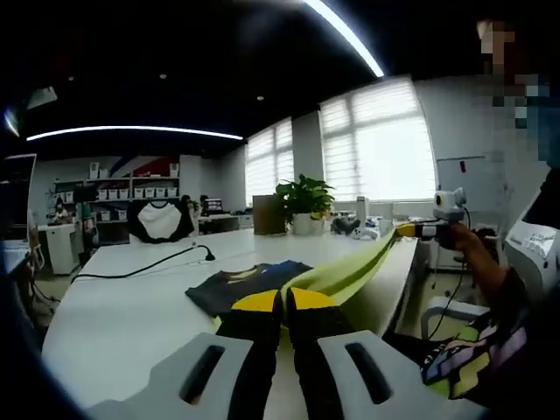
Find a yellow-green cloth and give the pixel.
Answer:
[350, 271]

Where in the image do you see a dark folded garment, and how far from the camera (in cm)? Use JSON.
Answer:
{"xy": [241, 284], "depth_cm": 40.0}

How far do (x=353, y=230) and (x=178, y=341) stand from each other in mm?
960

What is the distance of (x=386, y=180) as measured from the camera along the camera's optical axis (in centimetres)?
221.2

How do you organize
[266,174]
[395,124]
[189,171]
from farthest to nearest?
[189,171], [266,174], [395,124]

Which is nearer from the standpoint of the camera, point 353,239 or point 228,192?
point 353,239

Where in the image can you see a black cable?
(149, 267)

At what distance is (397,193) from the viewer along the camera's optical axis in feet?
6.917

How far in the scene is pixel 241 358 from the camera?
1.79 inches

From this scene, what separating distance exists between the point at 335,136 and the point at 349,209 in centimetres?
118.0

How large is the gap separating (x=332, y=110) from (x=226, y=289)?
3.105 m

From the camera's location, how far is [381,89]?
205.3 cm

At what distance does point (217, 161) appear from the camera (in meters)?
5.563

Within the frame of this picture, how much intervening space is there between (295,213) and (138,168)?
16.561 ft

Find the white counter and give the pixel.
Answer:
[122,297]

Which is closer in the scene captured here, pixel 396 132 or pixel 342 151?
pixel 396 132

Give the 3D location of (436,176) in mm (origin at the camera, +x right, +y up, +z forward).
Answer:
(1833, 386, 1677)

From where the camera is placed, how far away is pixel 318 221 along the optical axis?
3.580 ft

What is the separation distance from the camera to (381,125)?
7.090ft

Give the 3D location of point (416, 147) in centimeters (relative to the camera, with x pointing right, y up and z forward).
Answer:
(167.3, 78.0, 185.2)

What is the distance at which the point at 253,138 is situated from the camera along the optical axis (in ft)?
14.296
